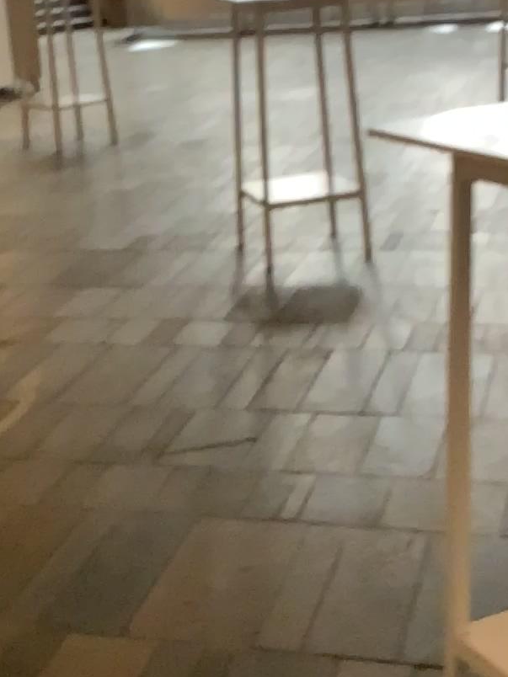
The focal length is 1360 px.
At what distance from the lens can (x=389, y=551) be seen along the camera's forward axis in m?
3.36

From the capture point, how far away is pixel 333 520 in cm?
355

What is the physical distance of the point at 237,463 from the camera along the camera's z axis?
12.8 feet

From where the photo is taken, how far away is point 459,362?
2822mm

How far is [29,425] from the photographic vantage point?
14.0 feet

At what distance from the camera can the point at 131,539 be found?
3486 mm
